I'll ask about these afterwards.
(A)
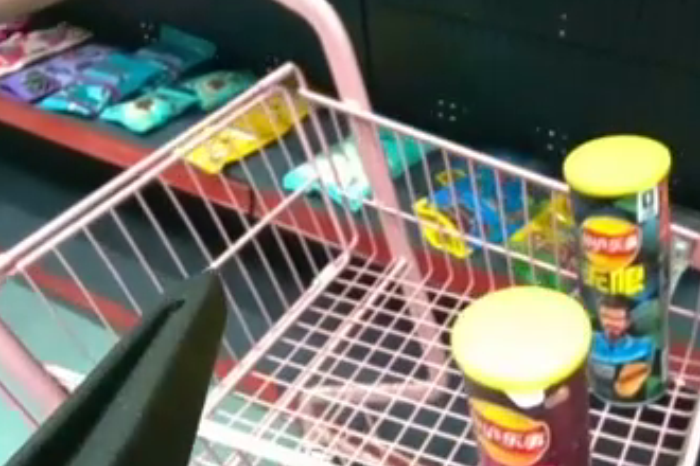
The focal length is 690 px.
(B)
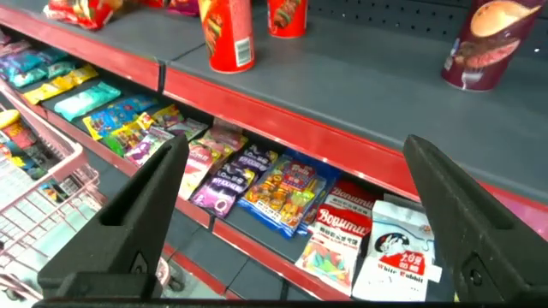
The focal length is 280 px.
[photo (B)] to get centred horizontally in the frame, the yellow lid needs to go right.
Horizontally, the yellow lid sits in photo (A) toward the right.
